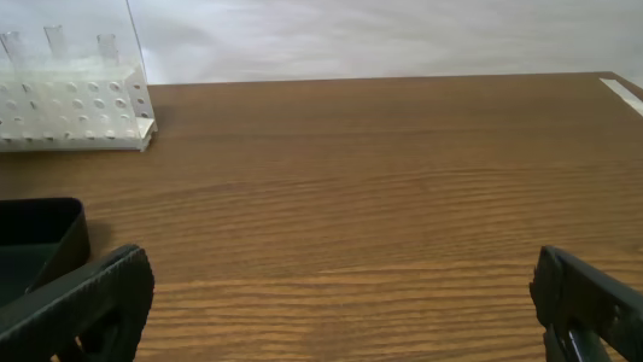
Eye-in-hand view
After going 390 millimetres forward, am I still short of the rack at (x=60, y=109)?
No

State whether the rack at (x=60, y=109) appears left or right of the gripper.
Left

